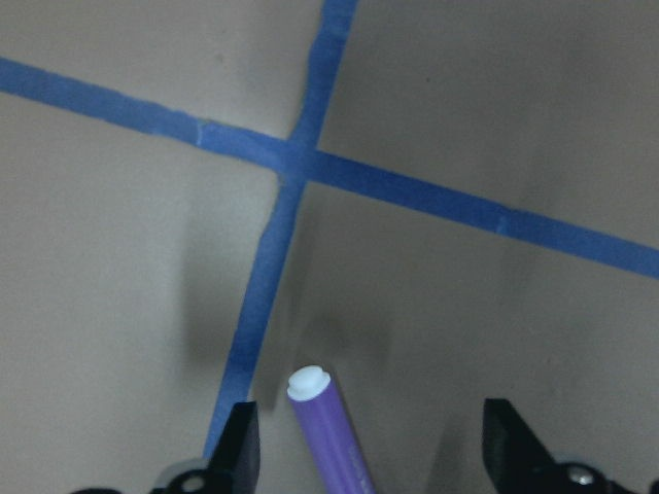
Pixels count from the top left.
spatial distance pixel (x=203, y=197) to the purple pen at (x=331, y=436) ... 0.092 m.
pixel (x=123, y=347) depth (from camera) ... 0.164 m.
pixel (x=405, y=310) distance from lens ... 0.166 m.
